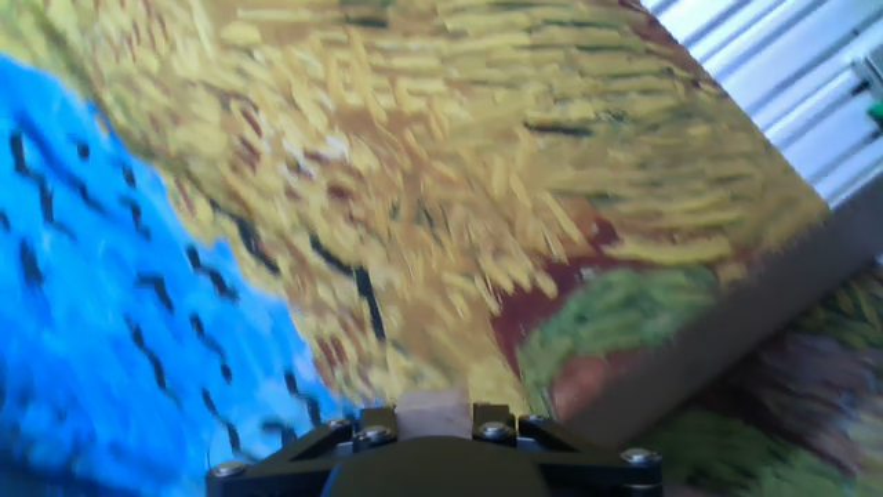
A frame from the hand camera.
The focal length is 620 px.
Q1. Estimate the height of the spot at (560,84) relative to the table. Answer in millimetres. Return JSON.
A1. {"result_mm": 0}

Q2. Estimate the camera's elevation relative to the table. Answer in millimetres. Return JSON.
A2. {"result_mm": 561}

